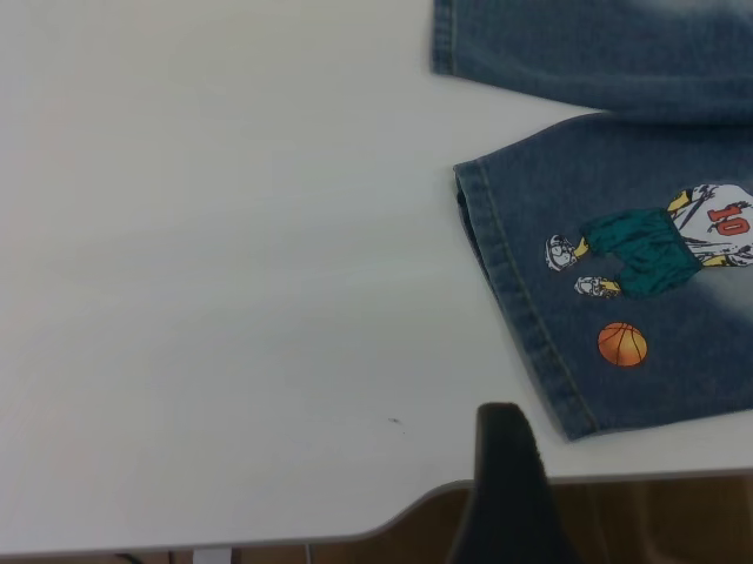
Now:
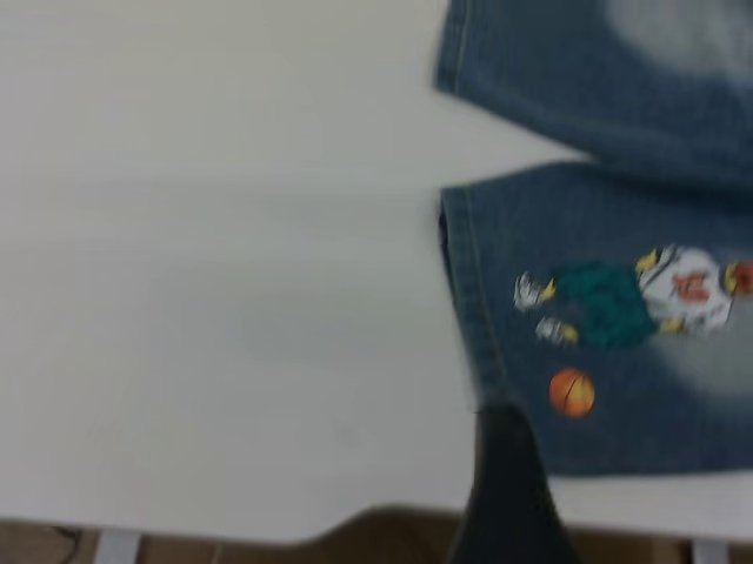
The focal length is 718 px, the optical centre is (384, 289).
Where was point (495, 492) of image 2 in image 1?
on the gripper
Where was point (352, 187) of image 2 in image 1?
[368, 180]
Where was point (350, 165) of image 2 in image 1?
[362, 159]
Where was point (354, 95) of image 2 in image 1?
[356, 92]
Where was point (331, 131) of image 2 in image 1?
[338, 130]
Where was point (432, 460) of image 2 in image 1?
hidden
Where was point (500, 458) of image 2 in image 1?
on the gripper
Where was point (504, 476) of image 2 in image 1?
on the gripper
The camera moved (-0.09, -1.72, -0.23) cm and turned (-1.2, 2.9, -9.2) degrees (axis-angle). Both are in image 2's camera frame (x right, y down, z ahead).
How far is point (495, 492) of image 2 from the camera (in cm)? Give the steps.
Same point in image 1: it moves with the camera, so can't triangulate
Estimated depth ≈ 9.5 cm
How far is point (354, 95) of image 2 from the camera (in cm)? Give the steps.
Same point in image 1: (356, 92)
Lens distortion: small
Corrected for the turn = (356, 92) rotated by (1.2, -2.9, 9.2) degrees = (353, 70)
Parallax in y = 70 - 95 = -25 px
Pixels from centre = 70 - 289 = -219 px
Depth = (focal length × move down - pixels from centre × move ahead) / parallax = (718 × (-1.72) - (-219) × (-0.23)) / (-25) = (-1234.96 - 50.37) / (-25) = -1285.33 / (-25) = 51.4 cm
